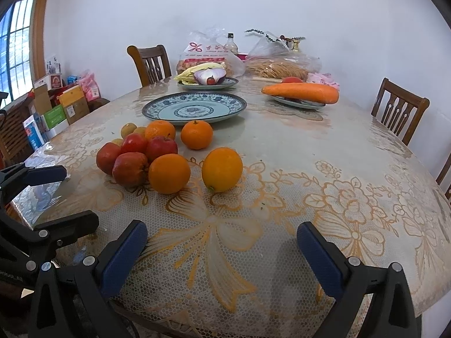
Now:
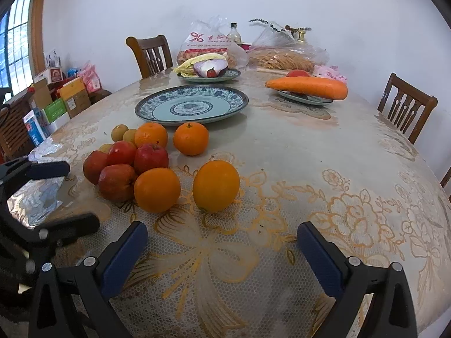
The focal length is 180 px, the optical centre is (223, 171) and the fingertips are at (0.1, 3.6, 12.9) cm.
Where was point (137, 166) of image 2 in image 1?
[149, 155]
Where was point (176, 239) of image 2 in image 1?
[186, 216]
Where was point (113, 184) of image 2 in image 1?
[128, 167]
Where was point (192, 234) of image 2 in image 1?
[201, 211]
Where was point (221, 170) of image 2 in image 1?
[226, 154]
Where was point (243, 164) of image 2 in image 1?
[244, 156]
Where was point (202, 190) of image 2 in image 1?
[210, 170]
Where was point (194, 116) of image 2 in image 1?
[197, 117]
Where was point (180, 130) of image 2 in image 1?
[188, 126]
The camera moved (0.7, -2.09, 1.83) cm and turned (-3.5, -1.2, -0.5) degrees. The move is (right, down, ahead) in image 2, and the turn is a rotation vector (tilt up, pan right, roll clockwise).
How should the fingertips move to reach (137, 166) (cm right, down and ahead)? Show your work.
Match in image 1: (149, 155)
Lens distortion: small
Corrected for the turn = (149, 155) rotated by (3.5, 1.2, 0.5) degrees = (153, 143)
Shift in y = 143 − 166 = -23 px
Pixels from centre = 143 − 171 = -28 px
Depth = (focal length × move down − pixels from centre × move ahead) ÷ shift = (180 × (-2.09) − (-28) × 1.83) ÷ (-23) = (-376.2 − (-51.24)) ÷ (-23) = -324.96 ÷ (-23) = 14.1 cm
Right of the camera ≈ -7.3 cm
Down from the camera ≈ -0.4 cm
From the fingertips = (right, down, depth) − fingertips = (-7.3, -0.4, 14.1) − (0.1, 3.6, 12.9) = (-7.4, -4.0, 1.2) cm
Between the fingers? no
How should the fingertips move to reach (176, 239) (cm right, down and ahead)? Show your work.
Match in image 1: (186, 216)
Lens distortion: too large to triangulate
Depth ≈ 11.1 cm
Right of the camera ≈ -3.1 cm
Down from the camera ≈ 4.5 cm
From the fingertips = (right, down, depth) − fingertips = (-3.1, 4.5, 11.1) − (0.1, 3.6, 12.9) = (-3.2, 0.9, -1.8) cm
Between the fingers? maybe
